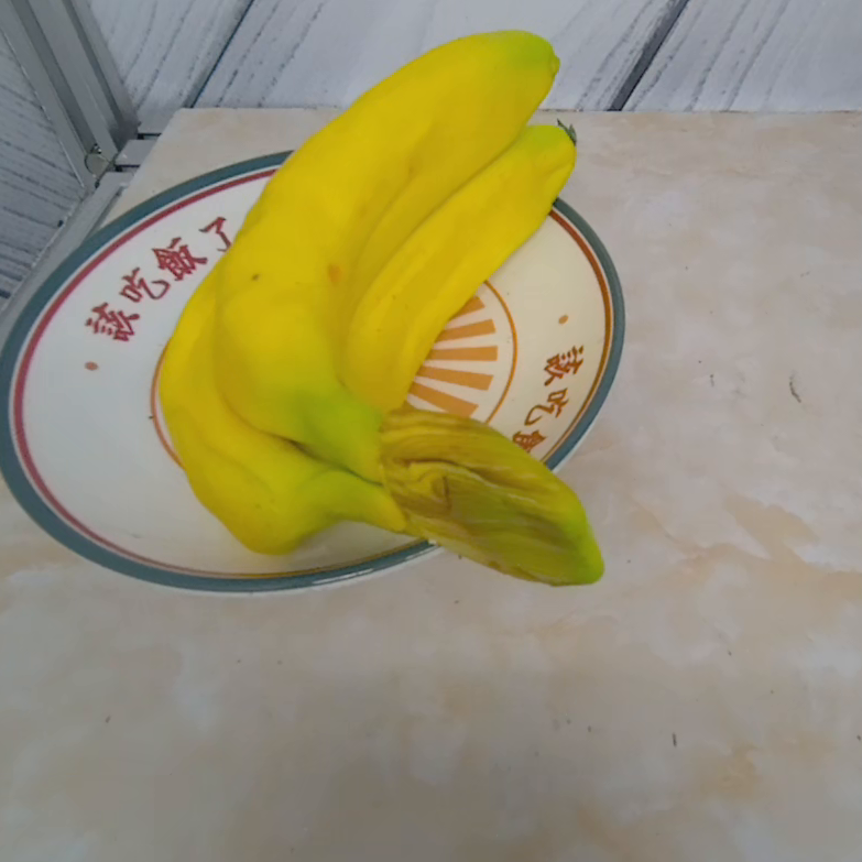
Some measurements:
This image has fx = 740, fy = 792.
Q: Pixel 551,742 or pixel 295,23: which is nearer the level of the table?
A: pixel 551,742
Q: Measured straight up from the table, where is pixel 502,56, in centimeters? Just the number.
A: 7.8
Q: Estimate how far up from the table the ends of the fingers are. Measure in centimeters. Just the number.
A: 7.5
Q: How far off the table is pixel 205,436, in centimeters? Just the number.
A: 4.2
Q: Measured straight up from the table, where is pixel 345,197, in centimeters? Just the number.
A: 6.8
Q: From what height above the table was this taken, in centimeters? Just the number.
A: 18.1
